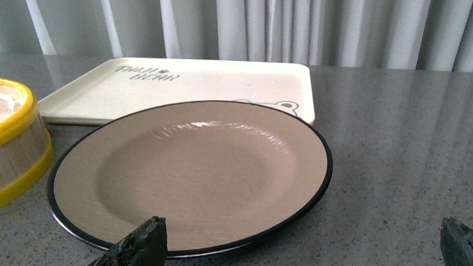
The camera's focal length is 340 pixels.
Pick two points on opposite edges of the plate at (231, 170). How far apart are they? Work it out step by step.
Real span ≈ 20.9 cm
Edge pixels: (49, 195), (332, 163)
Apparent span = √((332 - 49)² + (195 - 163)²) = 285 px
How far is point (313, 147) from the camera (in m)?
0.302
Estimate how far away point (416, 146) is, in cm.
40.6
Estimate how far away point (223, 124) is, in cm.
36.6
